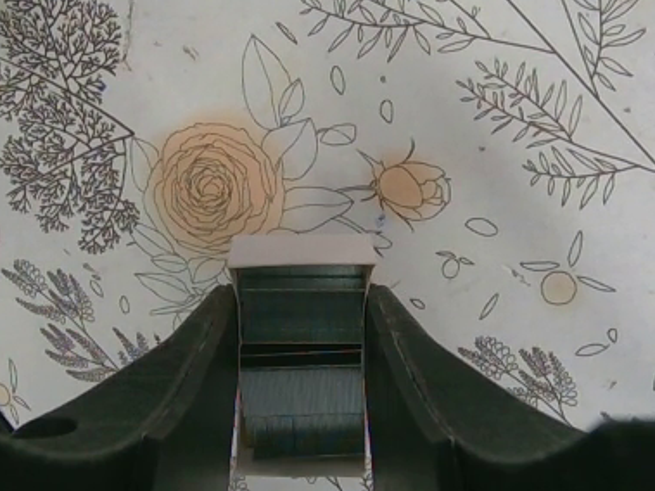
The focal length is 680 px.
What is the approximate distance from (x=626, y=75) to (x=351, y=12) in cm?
7.1

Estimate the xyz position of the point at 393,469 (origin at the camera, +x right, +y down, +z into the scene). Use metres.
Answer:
(0.008, 0.028, 0.087)

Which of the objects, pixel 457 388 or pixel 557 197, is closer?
pixel 457 388

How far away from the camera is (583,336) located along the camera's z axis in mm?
182

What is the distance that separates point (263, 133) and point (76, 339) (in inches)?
3.53

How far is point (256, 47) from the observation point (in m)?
0.183

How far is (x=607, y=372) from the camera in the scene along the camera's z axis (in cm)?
18.3

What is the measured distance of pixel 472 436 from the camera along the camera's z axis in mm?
72

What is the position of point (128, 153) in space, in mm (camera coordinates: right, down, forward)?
(-58, -27, 196)

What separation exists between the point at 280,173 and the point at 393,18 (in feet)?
0.169

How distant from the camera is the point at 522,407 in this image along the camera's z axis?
8.4 cm

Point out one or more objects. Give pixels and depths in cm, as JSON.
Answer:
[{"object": "dark tray", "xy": [303, 379], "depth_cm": 14.5}]

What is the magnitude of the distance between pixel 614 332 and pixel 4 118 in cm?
18.5

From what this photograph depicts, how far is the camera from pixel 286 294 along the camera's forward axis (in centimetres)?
13.7

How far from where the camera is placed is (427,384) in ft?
0.300

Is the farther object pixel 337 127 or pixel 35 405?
pixel 35 405

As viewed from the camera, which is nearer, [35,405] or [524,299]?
[524,299]

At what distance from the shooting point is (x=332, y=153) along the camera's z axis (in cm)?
18.5
